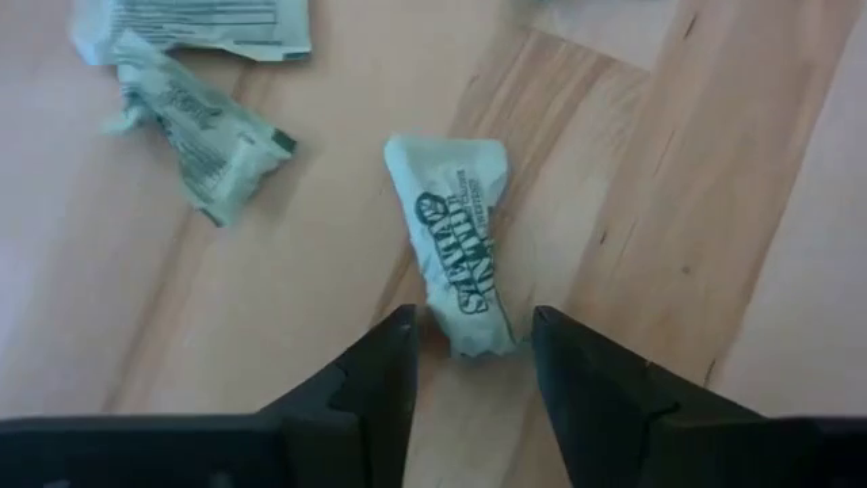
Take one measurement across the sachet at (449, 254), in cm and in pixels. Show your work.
True size ≈ 5.3 cm
Edges: (445, 138), (453, 353)
Apparent size = √((453 - 445)² + (353 - 138)²) = 215 px
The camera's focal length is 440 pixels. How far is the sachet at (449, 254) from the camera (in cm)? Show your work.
Distance = focal length · true size / apparent size = 440 · 5.3 / 215 = 10.8 cm
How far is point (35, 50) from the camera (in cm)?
11.4
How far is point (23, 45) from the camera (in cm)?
11.4
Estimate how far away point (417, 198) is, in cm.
10.4
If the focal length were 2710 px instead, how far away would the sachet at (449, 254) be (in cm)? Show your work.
Distance = focal length · true size / apparent size = 2710 · 5.3 / 215 = 66.8 cm
